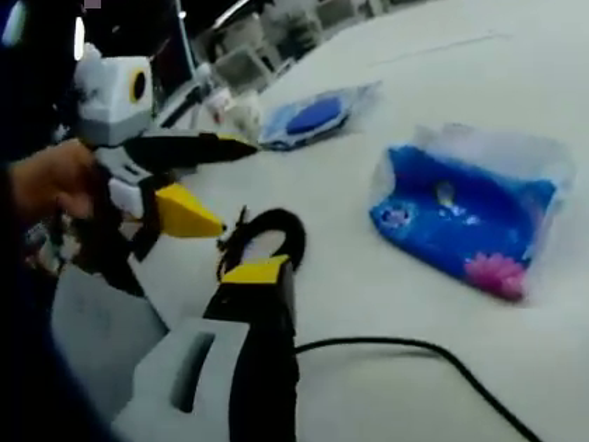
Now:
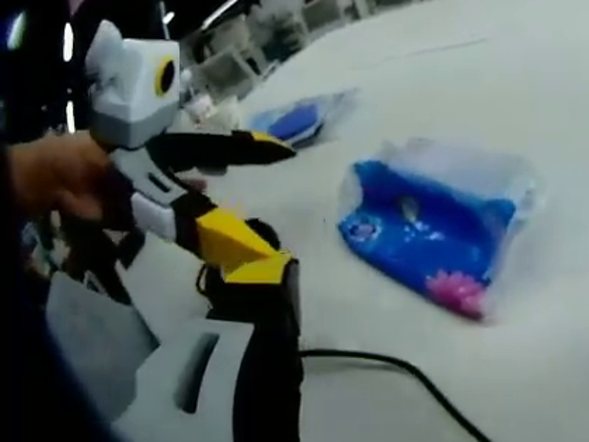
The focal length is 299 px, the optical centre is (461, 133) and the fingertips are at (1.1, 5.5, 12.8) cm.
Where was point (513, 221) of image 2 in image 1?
[552, 202]
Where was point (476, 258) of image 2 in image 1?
[515, 240]
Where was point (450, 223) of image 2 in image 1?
[487, 207]
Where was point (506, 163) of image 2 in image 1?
[538, 149]
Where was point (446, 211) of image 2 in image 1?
[484, 195]
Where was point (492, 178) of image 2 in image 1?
[524, 164]
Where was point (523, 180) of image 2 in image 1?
[555, 165]
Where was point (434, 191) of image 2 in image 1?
[472, 175]
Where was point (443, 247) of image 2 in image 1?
[480, 231]
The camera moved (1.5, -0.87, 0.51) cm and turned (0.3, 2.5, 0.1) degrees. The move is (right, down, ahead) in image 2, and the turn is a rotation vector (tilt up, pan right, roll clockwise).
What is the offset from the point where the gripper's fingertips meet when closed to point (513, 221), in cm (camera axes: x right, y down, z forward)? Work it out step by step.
In image 1: (552, 202)
Lens distortion: too large to triangulate
Depth ≈ 15.3 cm
Right of the camera ≈ 2.7 cm
Down from the camera ≈ 4.7 cm
Offset = (right, down, depth) - fingertips = (2.7, 4.7, 15.3) - (1.1, 5.5, 12.8) = (1.6, -0.8, 2.5) cm
Would the fingertips close on that exact spot? no
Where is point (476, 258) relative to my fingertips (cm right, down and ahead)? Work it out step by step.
In image 1: (515, 240)
Lens distortion: too large to triangulate
Depth ≈ 16.2 cm
Right of the camera ≈ 0.8 cm
Down from the camera ≈ 7.2 cm
Offset = (right, down, depth) - fingertips = (0.8, 7.2, 16.2) - (1.1, 5.5, 12.8) = (-0.3, 1.7, 3.4) cm
Would the fingertips close on that exact spot? no
